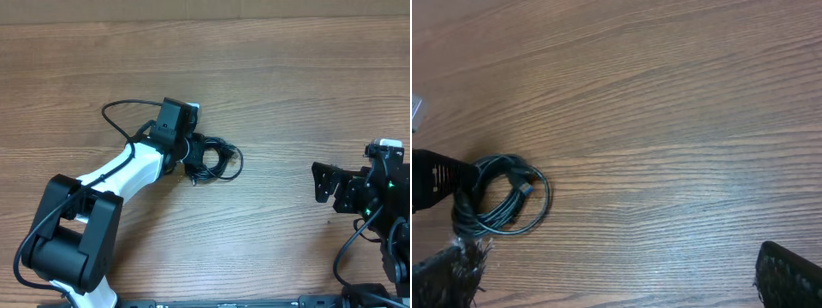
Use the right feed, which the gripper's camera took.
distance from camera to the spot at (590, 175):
352 millimetres.
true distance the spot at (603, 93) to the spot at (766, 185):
242 millimetres.
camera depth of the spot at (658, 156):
333 millimetres.
